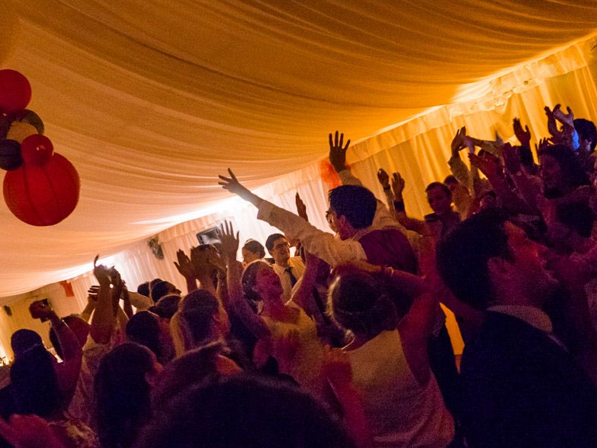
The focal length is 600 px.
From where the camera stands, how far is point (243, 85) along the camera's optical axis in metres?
4.34

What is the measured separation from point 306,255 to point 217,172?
3966mm

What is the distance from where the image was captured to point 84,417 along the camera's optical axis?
2880 millimetres

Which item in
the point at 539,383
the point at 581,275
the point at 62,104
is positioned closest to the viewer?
the point at 539,383

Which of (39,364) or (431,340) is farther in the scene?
(431,340)

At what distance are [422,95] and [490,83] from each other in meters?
0.87

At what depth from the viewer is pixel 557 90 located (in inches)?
216

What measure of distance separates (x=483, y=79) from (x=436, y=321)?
3476mm

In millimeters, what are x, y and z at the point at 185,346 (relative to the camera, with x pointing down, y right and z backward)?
(485, -446, -2371)

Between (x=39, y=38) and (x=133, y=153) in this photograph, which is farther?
(x=133, y=153)

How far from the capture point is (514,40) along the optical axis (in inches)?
174

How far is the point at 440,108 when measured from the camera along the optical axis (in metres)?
6.37

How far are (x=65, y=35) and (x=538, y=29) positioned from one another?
3152 mm

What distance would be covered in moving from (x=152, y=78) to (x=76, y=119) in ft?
2.99

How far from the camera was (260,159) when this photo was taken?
6.43 metres

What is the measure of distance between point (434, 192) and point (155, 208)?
199 inches

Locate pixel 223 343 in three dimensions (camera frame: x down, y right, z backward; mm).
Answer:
(302, -191, -1516)

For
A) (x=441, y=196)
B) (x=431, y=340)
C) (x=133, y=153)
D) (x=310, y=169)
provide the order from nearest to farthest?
(x=431, y=340)
(x=441, y=196)
(x=133, y=153)
(x=310, y=169)

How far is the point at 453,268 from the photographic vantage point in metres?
1.41

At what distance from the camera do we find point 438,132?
6534mm

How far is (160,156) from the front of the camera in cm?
558

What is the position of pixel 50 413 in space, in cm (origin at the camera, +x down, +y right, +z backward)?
(64, -84, -201)
